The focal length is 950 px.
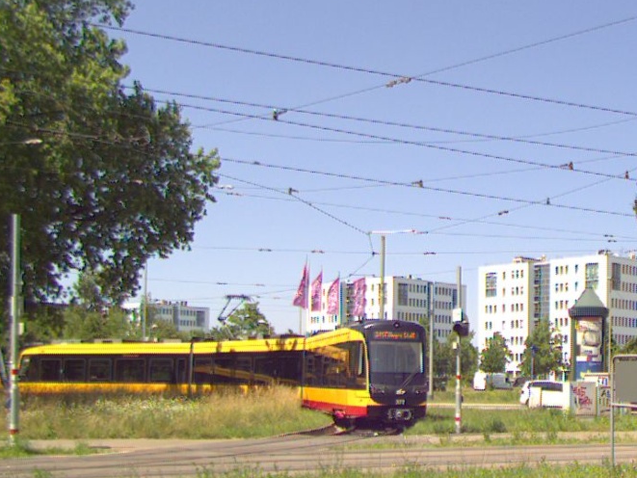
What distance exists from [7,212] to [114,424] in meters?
15.8

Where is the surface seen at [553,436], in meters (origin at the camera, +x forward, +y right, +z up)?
(22.26, 5.72, -4.58)

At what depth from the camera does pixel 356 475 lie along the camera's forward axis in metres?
11.6

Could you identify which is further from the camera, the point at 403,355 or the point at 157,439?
the point at 403,355

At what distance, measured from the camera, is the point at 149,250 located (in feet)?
129

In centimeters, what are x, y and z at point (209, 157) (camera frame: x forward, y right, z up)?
(4159, -439, 315)

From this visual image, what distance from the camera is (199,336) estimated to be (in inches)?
1988

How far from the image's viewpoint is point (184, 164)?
128 ft

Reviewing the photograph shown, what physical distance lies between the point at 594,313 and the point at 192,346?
2269 centimetres

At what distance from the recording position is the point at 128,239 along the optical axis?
37738 millimetres

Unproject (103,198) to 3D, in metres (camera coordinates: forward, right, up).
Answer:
(37.45, -7.82, 1.32)

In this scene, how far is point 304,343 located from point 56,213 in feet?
38.1

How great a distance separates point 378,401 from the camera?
3081 centimetres

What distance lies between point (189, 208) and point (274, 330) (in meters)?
7.92

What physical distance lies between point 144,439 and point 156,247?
1902 cm

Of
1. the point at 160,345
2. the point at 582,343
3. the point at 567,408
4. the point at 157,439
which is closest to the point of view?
the point at 157,439

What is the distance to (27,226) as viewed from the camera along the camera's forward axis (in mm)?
35119

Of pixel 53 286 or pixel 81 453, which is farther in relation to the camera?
pixel 53 286

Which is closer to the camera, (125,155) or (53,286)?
(125,155)

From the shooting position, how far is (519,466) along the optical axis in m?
12.6

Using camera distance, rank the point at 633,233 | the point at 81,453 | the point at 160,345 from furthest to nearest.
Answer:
the point at 160,345 > the point at 633,233 > the point at 81,453

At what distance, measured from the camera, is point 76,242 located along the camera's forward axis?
129 feet

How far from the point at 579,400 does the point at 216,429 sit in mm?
13607
